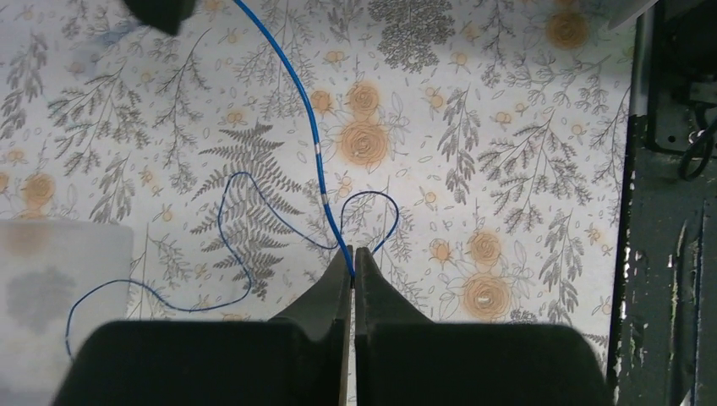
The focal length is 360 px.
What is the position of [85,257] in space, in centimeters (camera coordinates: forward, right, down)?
(32.2, -24.6, 4.6)

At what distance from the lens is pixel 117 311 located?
1.036 ft

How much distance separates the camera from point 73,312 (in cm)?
31.7

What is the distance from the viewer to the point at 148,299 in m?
0.318

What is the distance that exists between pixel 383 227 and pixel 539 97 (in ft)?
0.617

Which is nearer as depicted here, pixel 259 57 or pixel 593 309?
pixel 593 309

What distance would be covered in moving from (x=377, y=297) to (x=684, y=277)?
1.163 feet

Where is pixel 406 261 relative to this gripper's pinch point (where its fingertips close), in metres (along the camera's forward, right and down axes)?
(0.169, 0.042, 0.029)

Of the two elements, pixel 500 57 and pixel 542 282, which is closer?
pixel 542 282

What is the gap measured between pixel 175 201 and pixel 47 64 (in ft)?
0.616

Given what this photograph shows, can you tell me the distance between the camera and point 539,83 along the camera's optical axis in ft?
1.100

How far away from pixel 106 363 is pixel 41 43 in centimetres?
46.0

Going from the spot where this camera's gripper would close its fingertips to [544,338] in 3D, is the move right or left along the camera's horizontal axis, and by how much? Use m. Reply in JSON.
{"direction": "right", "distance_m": 0.019}

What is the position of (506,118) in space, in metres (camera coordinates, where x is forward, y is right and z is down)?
(0.332, 0.134, -0.080)

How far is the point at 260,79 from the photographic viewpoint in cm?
34.0

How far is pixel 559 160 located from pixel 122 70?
41.7cm

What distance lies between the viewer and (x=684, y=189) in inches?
12.54

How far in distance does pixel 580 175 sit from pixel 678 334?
156 mm

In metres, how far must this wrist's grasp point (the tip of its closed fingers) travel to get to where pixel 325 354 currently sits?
0.104

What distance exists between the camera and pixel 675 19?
327 millimetres

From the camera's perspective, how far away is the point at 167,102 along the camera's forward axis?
0.339 m

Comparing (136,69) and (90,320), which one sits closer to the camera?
(90,320)

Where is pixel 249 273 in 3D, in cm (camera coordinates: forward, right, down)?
(31.9, -9.7, 5.9)

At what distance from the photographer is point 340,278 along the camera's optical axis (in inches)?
4.15

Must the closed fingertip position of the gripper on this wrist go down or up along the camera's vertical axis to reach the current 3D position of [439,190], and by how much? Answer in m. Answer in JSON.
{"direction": "up", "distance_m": 0.033}
